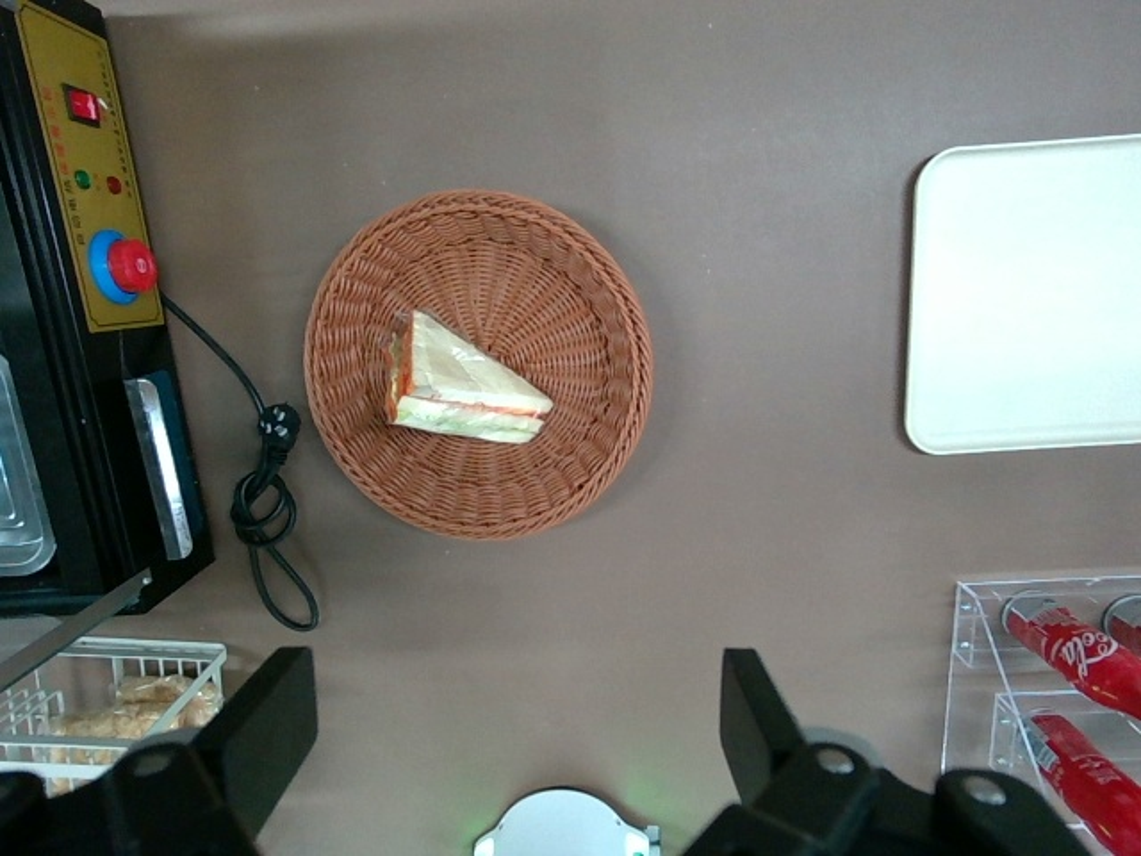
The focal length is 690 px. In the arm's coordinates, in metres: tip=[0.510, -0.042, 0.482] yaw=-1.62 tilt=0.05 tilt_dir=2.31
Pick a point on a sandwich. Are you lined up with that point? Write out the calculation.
Sandwich: at (446, 387)
Going straight down, the gripper lands at: (576, 392)
Offset right in the image: about -0.094 m
Offset up in the image: about 0.018 m
Image right, in the arm's axes = (cos(yaw), sin(yaw)) = (cos(-1.62), sin(-1.62)) = (-0.049, -0.999)
Image up, in the arm's axes = (-sin(yaw), cos(yaw)) = (0.999, -0.049)
Move = offset right * image right + offset up * image up = -0.094 * (-0.049, -0.999) + 0.018 * (0.999, -0.049) = (0.023, 0.093) m
Goal = tip + move = (0.510, -0.042) + (0.023, 0.093) = (0.533, 0.051) m
Distance to move = sqrt(0.023^2 + 0.093^2) = 0.096 m
Lined up (within 0.02 m)? 0.096 >= 0.02, so no
